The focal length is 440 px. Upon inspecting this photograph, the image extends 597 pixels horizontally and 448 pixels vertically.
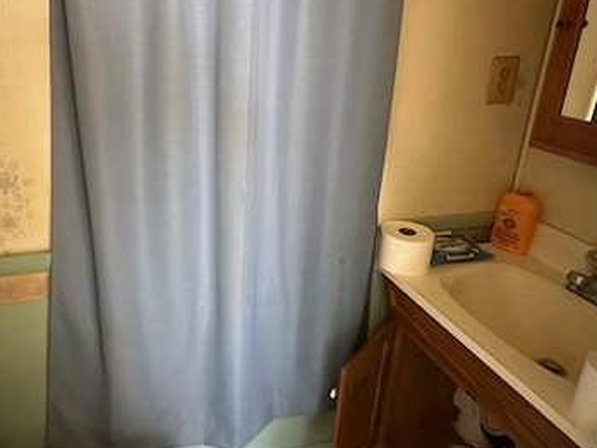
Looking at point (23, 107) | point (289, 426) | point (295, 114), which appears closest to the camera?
point (23, 107)

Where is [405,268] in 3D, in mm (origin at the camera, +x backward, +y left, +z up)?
(-1347, -292, -115)

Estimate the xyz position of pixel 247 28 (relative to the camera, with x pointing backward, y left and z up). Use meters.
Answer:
(-0.93, 0.12, 0.44)

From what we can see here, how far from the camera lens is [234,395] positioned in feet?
4.36

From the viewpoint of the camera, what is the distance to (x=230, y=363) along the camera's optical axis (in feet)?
4.20

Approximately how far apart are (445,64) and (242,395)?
1128 mm

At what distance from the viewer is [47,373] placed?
44.7 inches

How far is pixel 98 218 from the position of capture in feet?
3.18

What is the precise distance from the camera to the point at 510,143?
4.89ft

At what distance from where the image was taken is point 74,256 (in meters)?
1.02

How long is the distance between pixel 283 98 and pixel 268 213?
0.30 m

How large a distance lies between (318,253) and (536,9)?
37.0 inches

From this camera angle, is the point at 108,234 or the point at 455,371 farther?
the point at 455,371

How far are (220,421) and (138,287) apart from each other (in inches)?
21.6

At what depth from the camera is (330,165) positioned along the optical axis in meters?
1.18

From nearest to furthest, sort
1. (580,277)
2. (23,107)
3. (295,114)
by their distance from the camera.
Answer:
(23,107) → (295,114) → (580,277)

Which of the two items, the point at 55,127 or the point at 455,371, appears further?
the point at 455,371

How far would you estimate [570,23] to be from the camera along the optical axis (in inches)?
49.2

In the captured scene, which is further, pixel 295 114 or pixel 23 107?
pixel 295 114

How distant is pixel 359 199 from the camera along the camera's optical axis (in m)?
1.26

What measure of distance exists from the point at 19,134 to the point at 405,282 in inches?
42.5

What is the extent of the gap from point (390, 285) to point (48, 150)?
1.06 m

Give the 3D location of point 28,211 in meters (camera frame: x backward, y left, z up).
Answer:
(-0.97, 0.65, 0.03)
